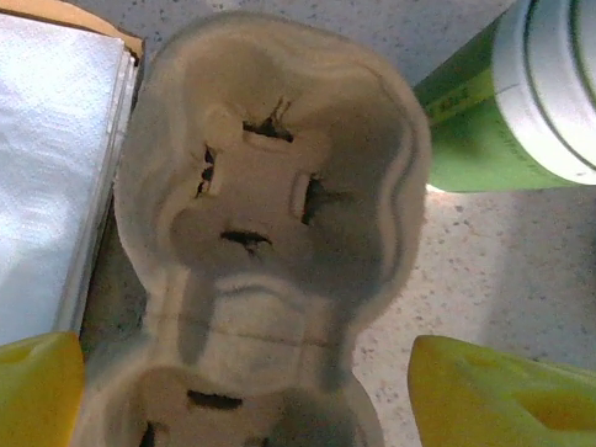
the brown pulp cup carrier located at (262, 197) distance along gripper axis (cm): 11.0
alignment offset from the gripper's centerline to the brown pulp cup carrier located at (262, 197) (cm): 0.7 to the right; 2.4 down
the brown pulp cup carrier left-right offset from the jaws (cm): 0.7 to the right
